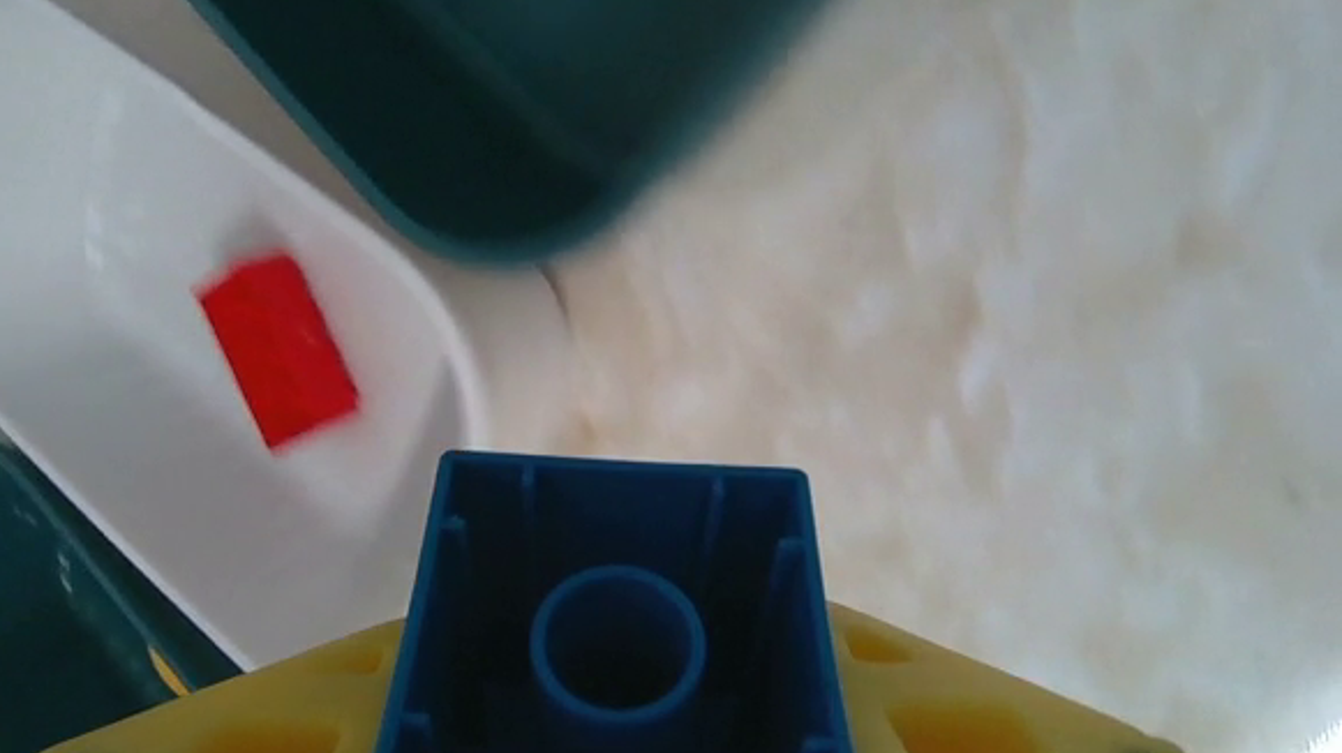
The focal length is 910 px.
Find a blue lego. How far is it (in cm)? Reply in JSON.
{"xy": [615, 682], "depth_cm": 9.2}
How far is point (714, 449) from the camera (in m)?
0.262
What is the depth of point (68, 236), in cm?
35.6
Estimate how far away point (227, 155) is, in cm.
32.9
